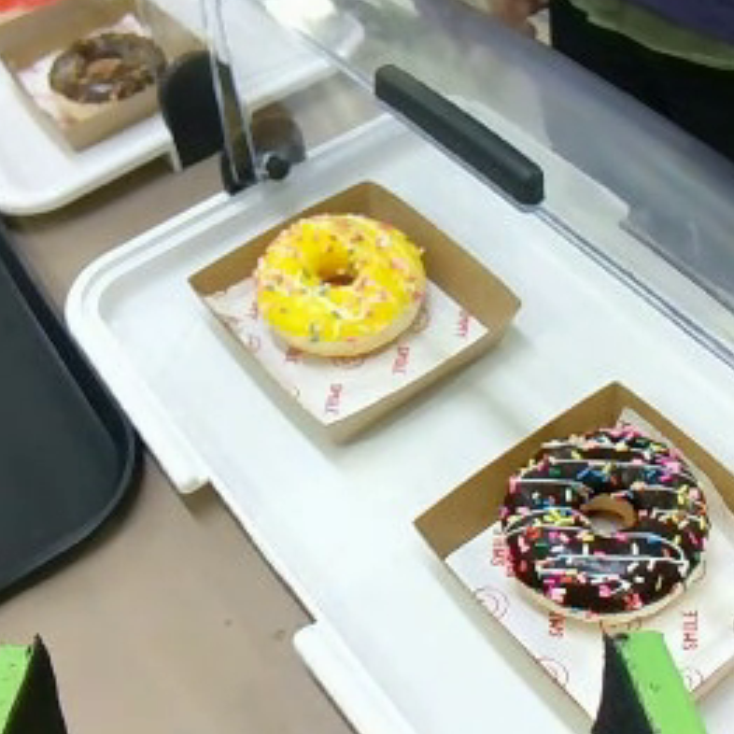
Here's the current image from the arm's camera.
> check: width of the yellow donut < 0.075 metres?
No
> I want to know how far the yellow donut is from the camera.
About 0.584 metres
